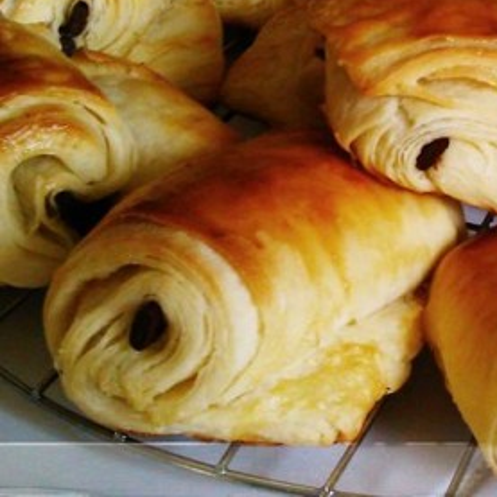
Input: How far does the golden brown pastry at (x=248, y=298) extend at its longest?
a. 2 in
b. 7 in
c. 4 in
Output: c.
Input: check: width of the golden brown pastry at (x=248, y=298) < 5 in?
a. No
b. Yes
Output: b.
